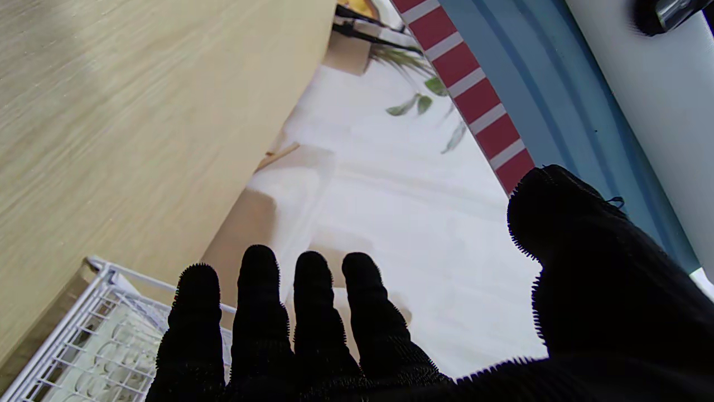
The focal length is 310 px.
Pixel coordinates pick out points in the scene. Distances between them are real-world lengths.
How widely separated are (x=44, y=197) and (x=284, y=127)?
0.596 metres

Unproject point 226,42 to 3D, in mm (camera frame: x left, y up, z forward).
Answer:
(135, 180, 340)

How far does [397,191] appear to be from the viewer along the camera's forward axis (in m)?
0.714

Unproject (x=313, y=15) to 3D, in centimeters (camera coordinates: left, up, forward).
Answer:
(6.9, 38.5, 62.6)

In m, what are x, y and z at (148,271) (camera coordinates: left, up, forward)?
(0.242, -0.084, 0.370)

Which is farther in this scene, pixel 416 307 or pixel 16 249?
pixel 416 307

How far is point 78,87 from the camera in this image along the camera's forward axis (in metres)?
0.192

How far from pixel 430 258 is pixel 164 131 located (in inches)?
20.99

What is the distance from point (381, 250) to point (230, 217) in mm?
313

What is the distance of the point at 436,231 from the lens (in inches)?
26.66

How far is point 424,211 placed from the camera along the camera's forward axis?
69.7cm

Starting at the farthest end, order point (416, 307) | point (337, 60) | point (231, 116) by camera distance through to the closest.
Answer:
point (337, 60), point (416, 307), point (231, 116)

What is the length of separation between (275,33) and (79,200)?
36.2 centimetres

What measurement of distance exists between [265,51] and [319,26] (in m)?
0.302

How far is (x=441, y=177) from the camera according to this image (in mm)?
739

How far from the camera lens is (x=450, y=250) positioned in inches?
25.96

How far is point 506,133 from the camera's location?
147mm

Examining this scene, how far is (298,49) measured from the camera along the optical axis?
0.611m

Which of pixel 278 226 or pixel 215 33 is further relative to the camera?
pixel 278 226

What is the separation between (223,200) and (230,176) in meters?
0.046

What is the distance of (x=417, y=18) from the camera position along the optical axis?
0.142 metres

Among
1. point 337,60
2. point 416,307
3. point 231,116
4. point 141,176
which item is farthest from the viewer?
point 337,60

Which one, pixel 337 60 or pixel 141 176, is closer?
pixel 141 176
